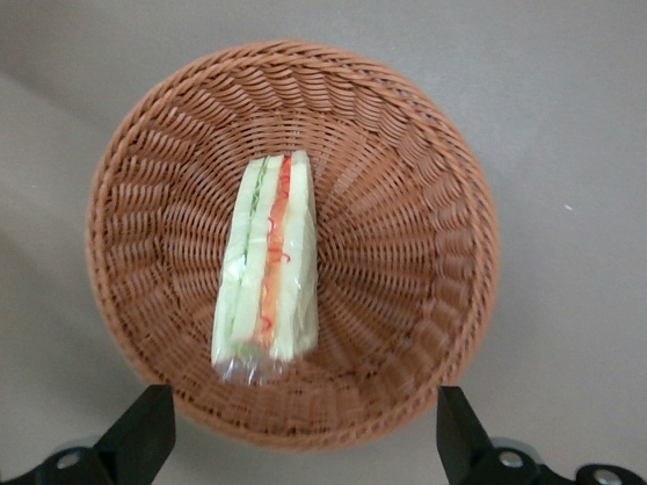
In terms of distance to the camera, which is greater: the basket or the sandwich? The basket
Edge to edge, how wide is the basket? In centimeters, please. Approx. 28.8 cm
